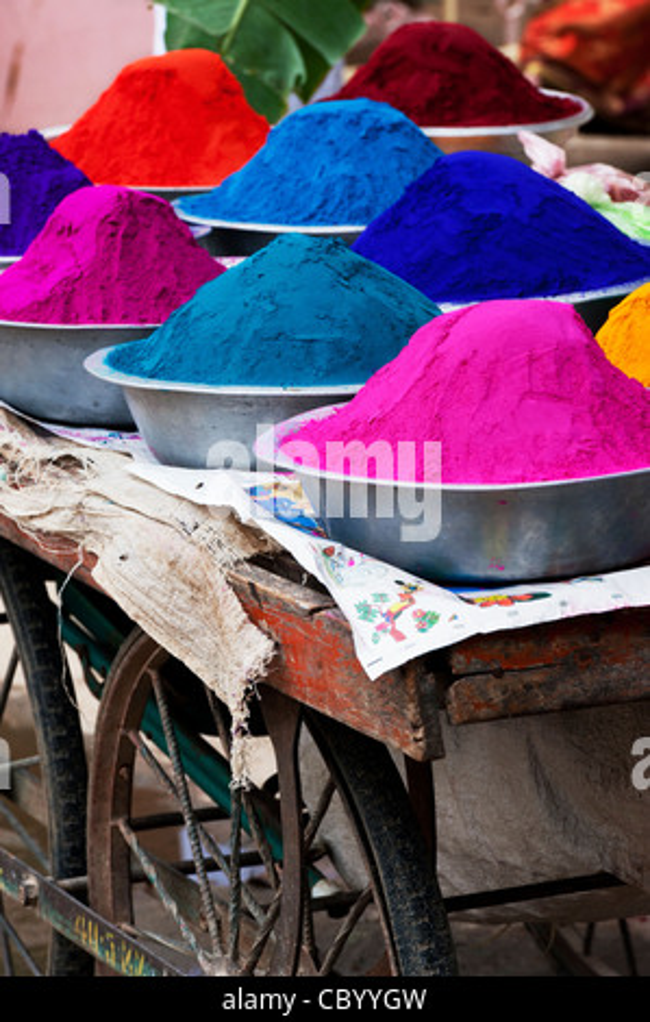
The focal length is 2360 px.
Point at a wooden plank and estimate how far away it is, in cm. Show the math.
Position in the image: (346, 681)
Edges: (244, 605), (442, 753)
Size in the image = sqrt((442 - 244)**2 + (753 - 605)**2) = 247 px
Physical size ~ 24.5 cm
Distance = focal length * physical size / size in the image = 2360 * 24.5 / 247 = 234.1 cm
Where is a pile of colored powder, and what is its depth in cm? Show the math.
Position in the image: (283, 322)
Edges: (109, 357), (422, 296)
Size in the image = sqrt((422 - 109)**2 + (357 - 296)**2) = 319 px
Physical size ~ 36.4 cm
Distance = focal length * physical size / size in the image = 2360 * 36.4 / 319 = 269.3 cm
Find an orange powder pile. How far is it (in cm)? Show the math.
Position in the image: (166, 125)
Edges: (53, 146), (253, 109)
Size in the image = sqrt((253 - 53)**2 + (146 - 109)**2) = 203 px
Physical size ~ 32.1 cm
Distance = focal length * physical size / size in the image = 2360 * 32.1 / 203 = 373.2 cm
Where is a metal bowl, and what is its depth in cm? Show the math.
Position in the image: (207, 414)
Edges: (85, 368), (353, 396)
Size in the image = sqrt((353 - 85)**2 + (396 - 368)**2) = 269 px
Physical size ~ 30.3 cm
Distance = focal length * physical size / size in the image = 2360 * 30.3 / 269 = 265.8 cm
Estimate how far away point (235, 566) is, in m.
2.524
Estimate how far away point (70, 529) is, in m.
2.785
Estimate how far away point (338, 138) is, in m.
3.345
